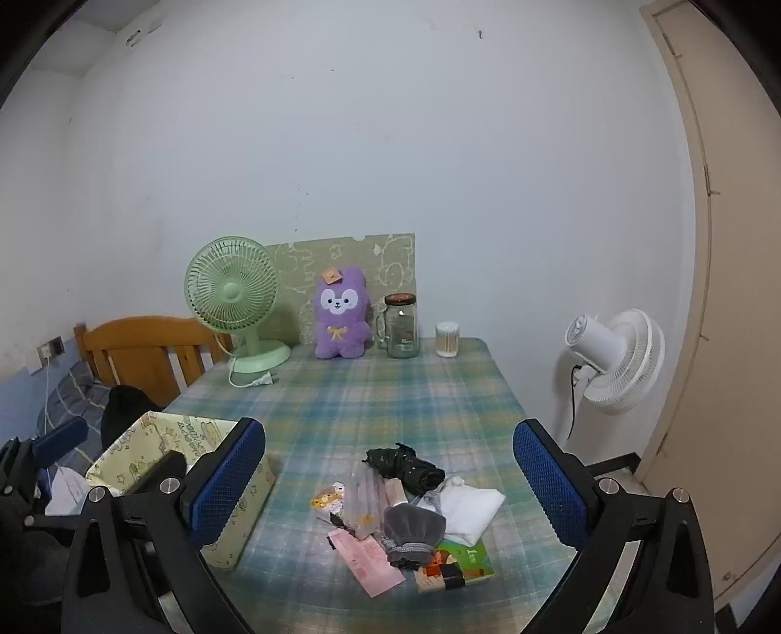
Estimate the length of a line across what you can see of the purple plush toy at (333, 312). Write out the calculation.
Physical span ≈ 12.5 cm
Edge pixels: (314, 313), (366, 311)
Span in pixels = √((366 − 314)² + (313 − 311)²) = 52 px
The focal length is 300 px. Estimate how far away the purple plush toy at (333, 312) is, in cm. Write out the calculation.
Distance from the camera = focal length × physical span ÷ span in pixels = 300 × 12.5 ÷ 52 = 72.1 cm
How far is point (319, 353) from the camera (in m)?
0.711
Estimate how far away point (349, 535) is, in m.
0.263
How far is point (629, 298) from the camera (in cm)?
72.8
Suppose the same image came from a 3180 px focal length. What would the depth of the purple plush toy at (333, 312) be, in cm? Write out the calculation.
Distance from the camera = focal length × physical span ÷ span in pixels = 3180 × 12.5 ÷ 52 = 764.4 cm
